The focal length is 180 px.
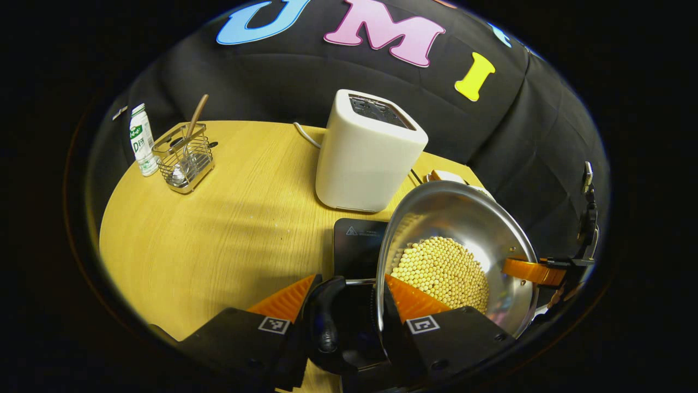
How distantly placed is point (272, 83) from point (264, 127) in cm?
19.4

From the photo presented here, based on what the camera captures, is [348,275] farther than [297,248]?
No

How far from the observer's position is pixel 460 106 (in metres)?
0.515

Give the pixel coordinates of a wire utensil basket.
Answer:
(184, 158)

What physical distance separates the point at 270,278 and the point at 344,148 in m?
0.196

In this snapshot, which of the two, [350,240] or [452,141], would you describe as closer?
[350,240]

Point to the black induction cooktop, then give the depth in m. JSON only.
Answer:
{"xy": [357, 245], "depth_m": 0.189}

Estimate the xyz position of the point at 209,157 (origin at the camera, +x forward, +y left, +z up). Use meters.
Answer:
(0.233, 0.263, 0.089)

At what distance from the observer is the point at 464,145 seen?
69.4cm

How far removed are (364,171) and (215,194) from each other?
248 mm

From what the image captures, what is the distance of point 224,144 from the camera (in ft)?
1.040

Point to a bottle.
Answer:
(143, 141)

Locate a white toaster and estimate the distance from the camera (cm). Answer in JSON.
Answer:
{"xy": [365, 153], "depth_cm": 19.1}

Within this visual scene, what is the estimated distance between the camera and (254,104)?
44.3 centimetres

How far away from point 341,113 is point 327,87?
0.423 meters

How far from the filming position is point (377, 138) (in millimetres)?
175

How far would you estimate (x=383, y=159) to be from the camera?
7.85 inches

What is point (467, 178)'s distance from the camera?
48.4 cm

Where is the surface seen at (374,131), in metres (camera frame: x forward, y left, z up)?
(0.168, -0.023, 0.081)

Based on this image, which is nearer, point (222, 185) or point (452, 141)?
point (222, 185)

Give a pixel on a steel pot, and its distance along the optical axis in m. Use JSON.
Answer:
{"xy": [463, 218], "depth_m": 0.219}

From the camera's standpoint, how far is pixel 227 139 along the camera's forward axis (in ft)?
1.094
